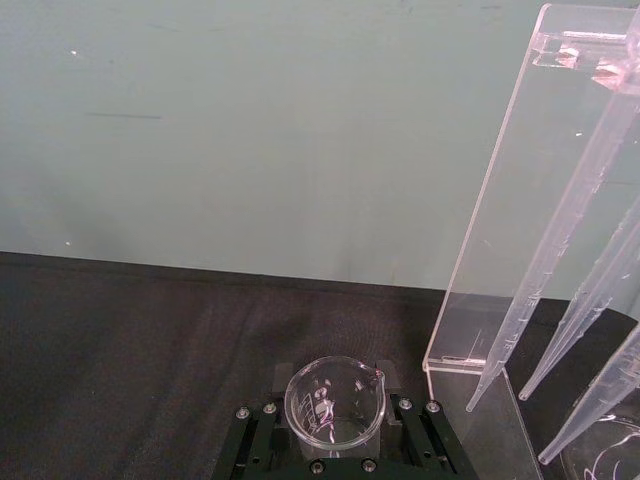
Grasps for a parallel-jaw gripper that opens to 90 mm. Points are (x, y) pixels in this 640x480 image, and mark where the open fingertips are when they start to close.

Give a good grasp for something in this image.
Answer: [[521, 308], [614, 372]]

